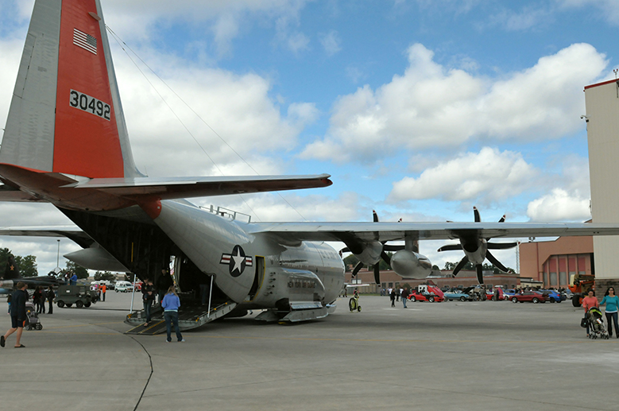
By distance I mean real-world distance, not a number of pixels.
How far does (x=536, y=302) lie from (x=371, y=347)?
114ft

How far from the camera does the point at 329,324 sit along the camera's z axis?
742 inches

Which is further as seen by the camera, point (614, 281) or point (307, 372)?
point (614, 281)

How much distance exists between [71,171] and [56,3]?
136 inches

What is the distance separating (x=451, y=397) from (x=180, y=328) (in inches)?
408

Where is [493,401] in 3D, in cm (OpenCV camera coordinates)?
(233, 249, 642)

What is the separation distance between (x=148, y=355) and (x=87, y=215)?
5.03 meters

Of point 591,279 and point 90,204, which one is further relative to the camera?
point 591,279

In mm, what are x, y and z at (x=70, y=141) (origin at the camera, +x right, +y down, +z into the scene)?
(-4951, -1315, 10487)

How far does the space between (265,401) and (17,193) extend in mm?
8149

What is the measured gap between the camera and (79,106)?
10.8m

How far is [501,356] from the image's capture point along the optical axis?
411 inches

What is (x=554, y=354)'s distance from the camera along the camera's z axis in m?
10.8

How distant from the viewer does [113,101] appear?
11.9 meters

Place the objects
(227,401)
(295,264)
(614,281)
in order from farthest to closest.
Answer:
1. (614,281)
2. (295,264)
3. (227,401)

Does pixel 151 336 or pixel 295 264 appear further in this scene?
pixel 295 264

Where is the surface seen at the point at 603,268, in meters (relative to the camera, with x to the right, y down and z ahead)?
(18.09, 3.87, 31.27)

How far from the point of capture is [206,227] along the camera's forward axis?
1523 cm

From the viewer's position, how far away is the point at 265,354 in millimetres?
10786

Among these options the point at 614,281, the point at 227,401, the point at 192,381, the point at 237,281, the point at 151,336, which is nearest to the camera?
the point at 227,401

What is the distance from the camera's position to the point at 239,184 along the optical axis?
9.79 metres

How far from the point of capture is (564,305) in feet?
120

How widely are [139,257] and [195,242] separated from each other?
247 centimetres
